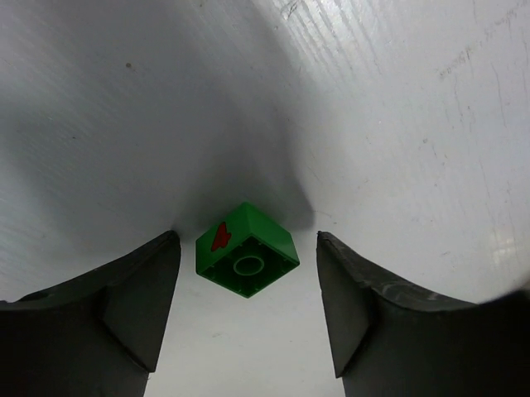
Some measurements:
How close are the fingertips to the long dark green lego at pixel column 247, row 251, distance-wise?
Distance is 16 mm.
